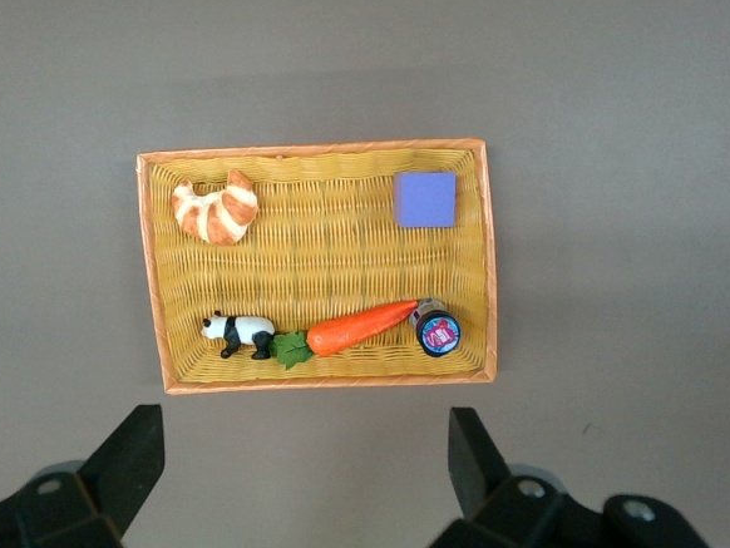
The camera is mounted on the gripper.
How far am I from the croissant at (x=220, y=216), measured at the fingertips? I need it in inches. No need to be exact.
17 inches.
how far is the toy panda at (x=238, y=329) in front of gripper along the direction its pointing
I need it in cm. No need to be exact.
42 centimetres.
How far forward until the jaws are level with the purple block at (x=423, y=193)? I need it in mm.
386 millimetres.
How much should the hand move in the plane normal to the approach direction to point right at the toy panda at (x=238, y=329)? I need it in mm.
Left by 109 millimetres, then down by 69 millimetres.
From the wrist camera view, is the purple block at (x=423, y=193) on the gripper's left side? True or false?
False.
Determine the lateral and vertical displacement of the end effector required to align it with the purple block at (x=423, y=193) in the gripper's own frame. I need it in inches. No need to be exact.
Right by 4 inches, then up by 4 inches.
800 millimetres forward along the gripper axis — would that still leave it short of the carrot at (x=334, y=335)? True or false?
False.
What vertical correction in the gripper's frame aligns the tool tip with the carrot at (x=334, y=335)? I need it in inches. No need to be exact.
Down by 3 inches.
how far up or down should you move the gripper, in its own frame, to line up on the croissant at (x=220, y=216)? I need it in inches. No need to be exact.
Up by 3 inches.
